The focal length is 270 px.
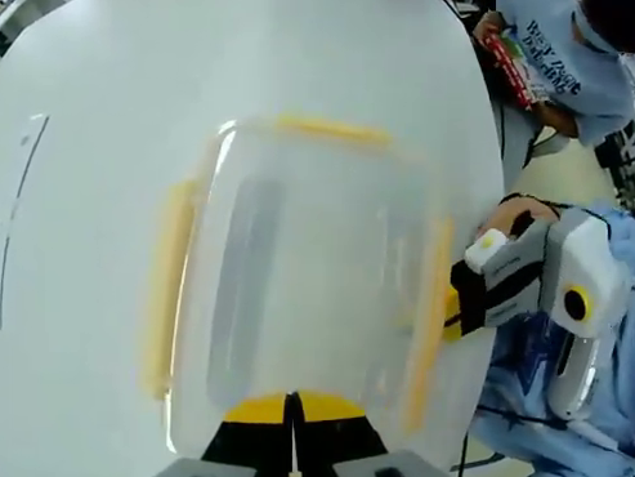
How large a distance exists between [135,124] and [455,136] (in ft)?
1.014

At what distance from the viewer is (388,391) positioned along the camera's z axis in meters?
0.185

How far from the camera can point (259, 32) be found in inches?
9.24

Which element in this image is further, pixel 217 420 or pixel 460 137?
pixel 460 137

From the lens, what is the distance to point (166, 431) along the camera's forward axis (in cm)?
15.8

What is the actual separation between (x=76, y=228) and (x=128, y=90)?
0.512 feet

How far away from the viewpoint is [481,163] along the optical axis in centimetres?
23.2

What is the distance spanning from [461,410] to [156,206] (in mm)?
321

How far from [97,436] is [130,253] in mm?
194

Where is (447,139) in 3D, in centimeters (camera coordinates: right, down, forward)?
(12.7, -9.7, 23.0)

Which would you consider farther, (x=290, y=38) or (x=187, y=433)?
(x=290, y=38)

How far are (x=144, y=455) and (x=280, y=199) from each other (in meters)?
0.262

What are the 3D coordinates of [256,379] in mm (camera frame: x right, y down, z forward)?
(-43, 103, 176)

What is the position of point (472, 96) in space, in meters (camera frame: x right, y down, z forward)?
(0.184, -0.169, 0.250)

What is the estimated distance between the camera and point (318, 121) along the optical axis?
0.217 meters

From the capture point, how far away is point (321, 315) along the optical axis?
190 mm

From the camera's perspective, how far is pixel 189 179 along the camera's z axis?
19.7 cm

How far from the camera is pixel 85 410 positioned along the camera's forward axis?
0.147 metres

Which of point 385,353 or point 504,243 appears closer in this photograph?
point 504,243

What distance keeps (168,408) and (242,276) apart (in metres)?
0.128

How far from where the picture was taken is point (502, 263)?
0.150 meters
